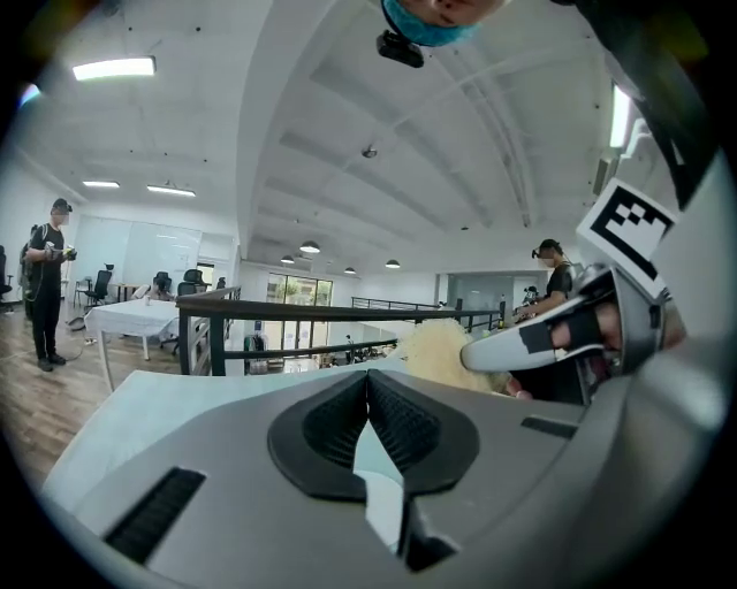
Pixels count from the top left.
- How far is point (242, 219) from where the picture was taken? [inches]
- 92.4 inches
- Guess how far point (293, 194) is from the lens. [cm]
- 373.3 centimetres
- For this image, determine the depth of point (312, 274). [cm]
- 615.3 centimetres
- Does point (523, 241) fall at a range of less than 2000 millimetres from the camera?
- no
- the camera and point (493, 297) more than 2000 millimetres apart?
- yes
